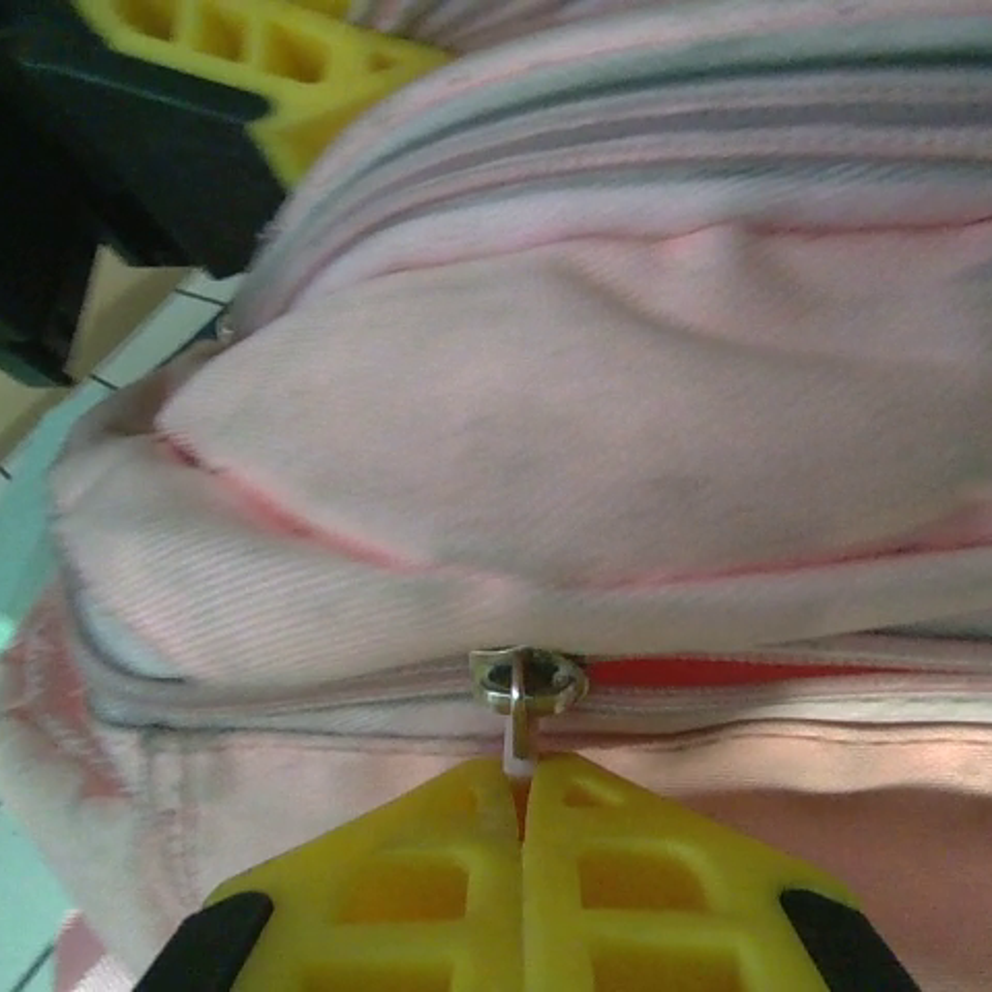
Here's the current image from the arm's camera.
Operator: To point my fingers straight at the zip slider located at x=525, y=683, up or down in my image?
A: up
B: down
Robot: A
